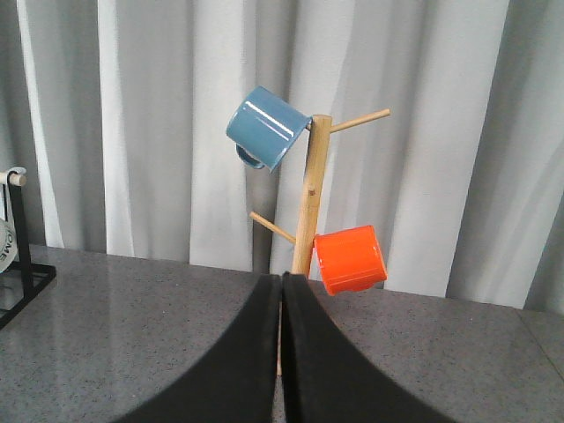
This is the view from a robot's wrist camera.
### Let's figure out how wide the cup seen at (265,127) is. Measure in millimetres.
67 millimetres

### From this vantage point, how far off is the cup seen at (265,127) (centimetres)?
44.2 centimetres

